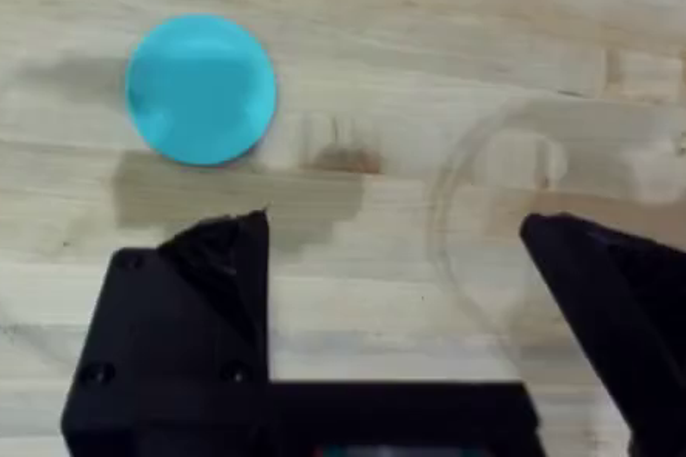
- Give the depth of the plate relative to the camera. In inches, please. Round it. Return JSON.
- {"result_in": 17}
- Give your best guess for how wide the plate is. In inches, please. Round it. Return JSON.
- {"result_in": 5}
